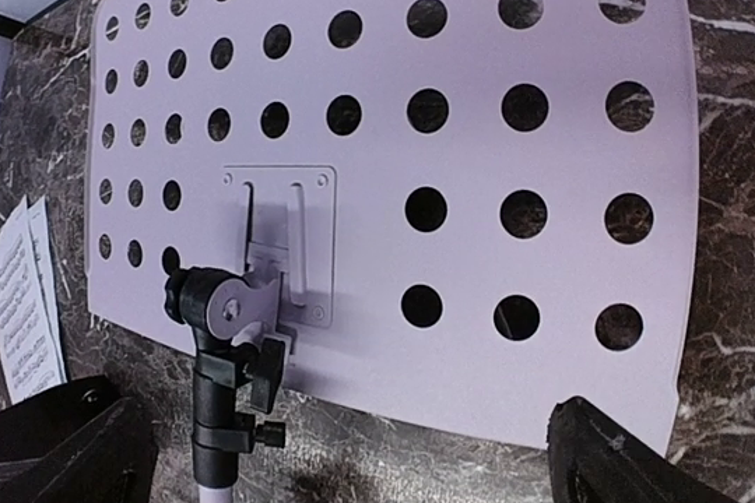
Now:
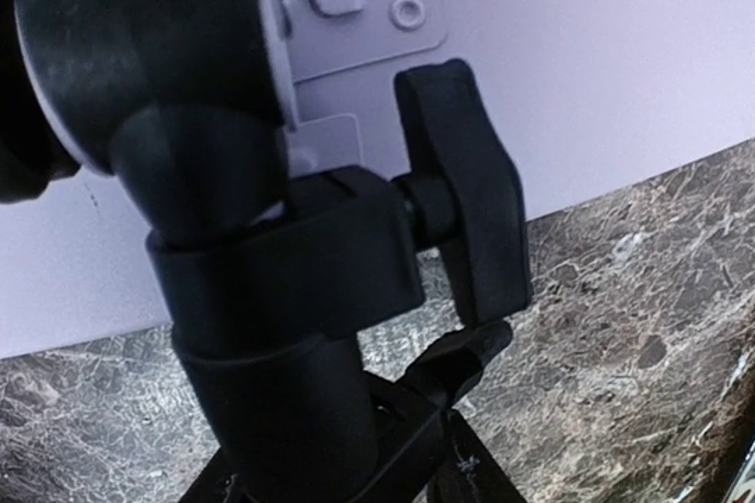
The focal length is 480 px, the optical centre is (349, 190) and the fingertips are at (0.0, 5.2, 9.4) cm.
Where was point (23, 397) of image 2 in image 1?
[183, 368]
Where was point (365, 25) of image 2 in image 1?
[305, 311]
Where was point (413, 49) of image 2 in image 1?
[318, 325]
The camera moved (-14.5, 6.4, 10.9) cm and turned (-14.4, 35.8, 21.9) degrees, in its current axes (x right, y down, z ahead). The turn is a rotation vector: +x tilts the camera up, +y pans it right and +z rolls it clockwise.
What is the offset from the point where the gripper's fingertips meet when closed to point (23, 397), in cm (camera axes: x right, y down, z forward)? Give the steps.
In image 1: (183, 368)
Lens distortion: too large to triangulate
Depth by eye ~ 14.0 cm
Right of the camera ~ -12.3 cm
Down from the camera ~ 7.8 cm
From the fingertips = (right, down, depth) - fingertips = (-12.3, 7.8, 14.0) - (0.0, 5.2, 9.4) = (-12.3, 2.6, 4.6) cm
Would closing now pinch that exact spot? no
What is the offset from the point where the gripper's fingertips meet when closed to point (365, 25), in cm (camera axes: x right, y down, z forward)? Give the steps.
In image 1: (305, 311)
Lens distortion: small
With the camera's turn undone = (305, 311) rotated by (14.4, -35.8, -21.9) degrees = (-7, 279)
Disparity in x = -7 - 365 = -372 px
Pixels from centre = -7 - 349 = -356 px
Depth = (focal length * move right - pixels from centre * move ahead) / disparity = (480 * (-14.5) - (-356) * 10.9) / (-372) = (-6960 - (-3880.4)) / (-372) = -3079.6 / (-372) = 8.3 cm
Right of the camera ~ 0.3 cm
Down from the camera ~ -3.0 cm
From the fingertips = (right, down, depth) - fingertips = (0.3, -3.0, 8.3) - (0.0, 5.2, 9.4) = (0.3, -8.2, -1.1) cm
Would closing now pinch that exact spot? no
